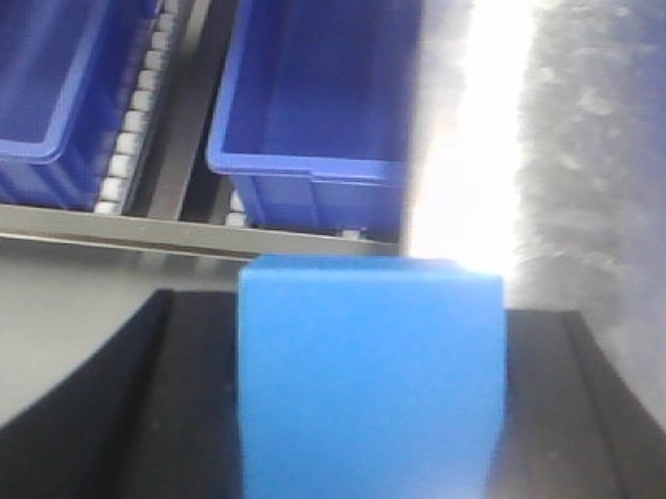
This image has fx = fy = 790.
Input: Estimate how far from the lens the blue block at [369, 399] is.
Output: 4.0 in
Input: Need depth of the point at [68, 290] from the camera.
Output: 44.4 in
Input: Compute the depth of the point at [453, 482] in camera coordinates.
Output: 4.1 in
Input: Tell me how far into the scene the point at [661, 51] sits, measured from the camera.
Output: 12.9 in
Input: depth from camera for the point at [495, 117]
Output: 12.1 in
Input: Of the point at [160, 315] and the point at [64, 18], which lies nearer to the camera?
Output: The point at [160, 315]
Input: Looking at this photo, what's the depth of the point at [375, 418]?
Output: 4.0 in
